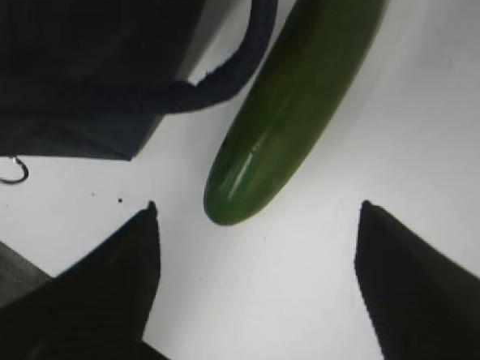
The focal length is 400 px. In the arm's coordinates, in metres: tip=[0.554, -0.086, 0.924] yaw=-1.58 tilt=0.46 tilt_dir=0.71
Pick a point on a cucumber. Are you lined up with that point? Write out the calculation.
Cucumber: pixel (319, 51)
Spot straight below the gripper: (319, 173)
Error right in the picture ~ 0.003 m
Error up in the picture ~ 0.070 m
Picture right, in the arm's axes = (cos(yaw), sin(yaw)) = (cos(-1.58), sin(-1.58)) = (-0.009, -1.000)
Picture up, in the arm's axes = (-sin(yaw), cos(yaw)) = (1.000, -0.009)
Move = error right * picture right + error up * picture up = 0.003 * (-0.009, -1.000) + 0.070 * (1.000, -0.009) = (0.070, -0.004) m
Target = tip + move = (0.554, -0.086) + (0.070, -0.004) = (0.624, -0.090) m
Length of the move = sqrt(0.070**2 + (-0.004)**2) = 0.070 m
Lined up (within 0.02 m)? 0.070 >= 0.02, so no
